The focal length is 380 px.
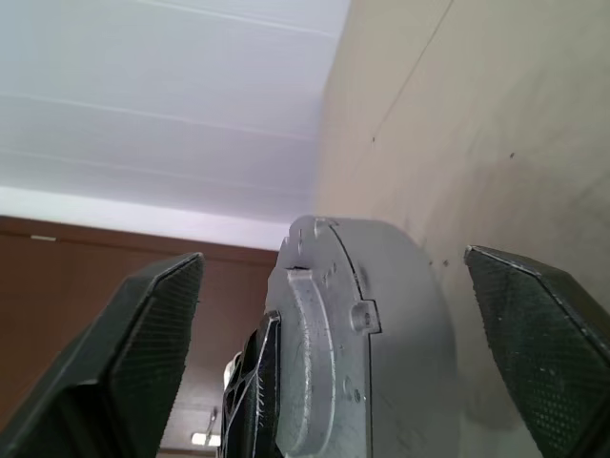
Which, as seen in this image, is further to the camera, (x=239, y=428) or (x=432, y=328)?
(x=239, y=428)

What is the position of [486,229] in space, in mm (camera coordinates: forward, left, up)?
(139, -69, 0)

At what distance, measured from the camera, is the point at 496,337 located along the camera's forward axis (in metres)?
0.084

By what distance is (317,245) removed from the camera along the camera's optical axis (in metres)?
0.120

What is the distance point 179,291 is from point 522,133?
120 millimetres

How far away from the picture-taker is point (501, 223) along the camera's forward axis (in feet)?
0.429

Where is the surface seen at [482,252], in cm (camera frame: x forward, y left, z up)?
(9.0, -4.4, -0.6)

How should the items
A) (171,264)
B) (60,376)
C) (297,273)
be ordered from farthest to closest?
(297,273) → (171,264) → (60,376)

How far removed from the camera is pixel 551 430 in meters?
0.067

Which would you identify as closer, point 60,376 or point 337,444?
point 60,376

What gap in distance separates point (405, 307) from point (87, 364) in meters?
0.067

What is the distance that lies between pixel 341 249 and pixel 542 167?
2.74 inches

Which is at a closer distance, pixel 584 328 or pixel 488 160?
pixel 584 328

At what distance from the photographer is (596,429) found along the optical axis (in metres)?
0.060

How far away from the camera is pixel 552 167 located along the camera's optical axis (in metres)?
0.111

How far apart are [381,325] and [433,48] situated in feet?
0.629

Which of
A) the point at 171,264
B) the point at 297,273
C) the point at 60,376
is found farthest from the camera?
the point at 297,273

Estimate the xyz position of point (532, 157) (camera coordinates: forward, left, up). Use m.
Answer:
(0.120, -0.075, 0.023)

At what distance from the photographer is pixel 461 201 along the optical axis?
16.0cm

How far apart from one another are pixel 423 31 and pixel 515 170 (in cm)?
15.1

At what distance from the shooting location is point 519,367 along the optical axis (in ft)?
0.251

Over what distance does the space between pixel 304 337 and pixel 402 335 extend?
2.6 cm

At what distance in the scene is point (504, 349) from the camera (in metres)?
0.081
